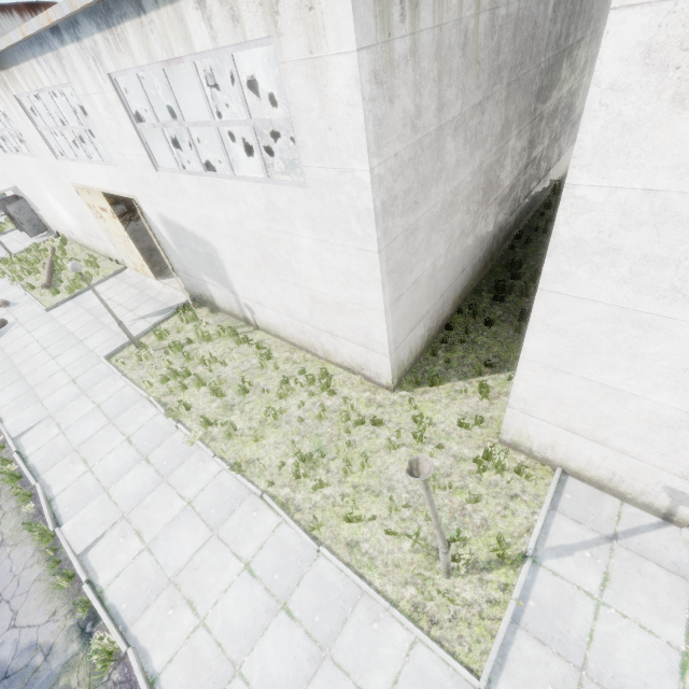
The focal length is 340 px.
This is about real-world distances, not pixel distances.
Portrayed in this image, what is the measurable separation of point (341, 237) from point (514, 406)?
176 inches

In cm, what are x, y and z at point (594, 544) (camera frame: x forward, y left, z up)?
(577, -419, -334)

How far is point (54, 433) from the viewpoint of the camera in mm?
9641

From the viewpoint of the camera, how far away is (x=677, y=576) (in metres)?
5.30

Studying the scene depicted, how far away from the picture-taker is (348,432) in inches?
316

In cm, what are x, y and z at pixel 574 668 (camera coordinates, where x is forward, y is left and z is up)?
(478, -319, -449)

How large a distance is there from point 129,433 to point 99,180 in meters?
9.04

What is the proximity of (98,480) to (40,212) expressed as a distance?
21782 millimetres

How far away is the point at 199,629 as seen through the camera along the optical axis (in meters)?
5.80

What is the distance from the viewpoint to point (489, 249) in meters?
11.1

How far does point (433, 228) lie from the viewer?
7.45m

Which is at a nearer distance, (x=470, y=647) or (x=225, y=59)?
(x=470, y=647)

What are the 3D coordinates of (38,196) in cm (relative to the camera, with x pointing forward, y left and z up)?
(1912, 1700, 822)

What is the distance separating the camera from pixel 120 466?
8461mm

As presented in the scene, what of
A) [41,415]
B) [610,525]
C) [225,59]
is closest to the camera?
[610,525]

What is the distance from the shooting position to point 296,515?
691cm

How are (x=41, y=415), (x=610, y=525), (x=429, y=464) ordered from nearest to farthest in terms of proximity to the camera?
(x=429, y=464) → (x=610, y=525) → (x=41, y=415)

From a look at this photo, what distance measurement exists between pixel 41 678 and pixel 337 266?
28.5 ft

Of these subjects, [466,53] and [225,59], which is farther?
[225,59]

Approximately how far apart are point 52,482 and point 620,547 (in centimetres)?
1204

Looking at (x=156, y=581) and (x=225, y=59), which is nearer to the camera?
(x=156, y=581)

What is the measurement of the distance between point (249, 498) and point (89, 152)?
32955 mm

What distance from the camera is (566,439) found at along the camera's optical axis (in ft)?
19.9
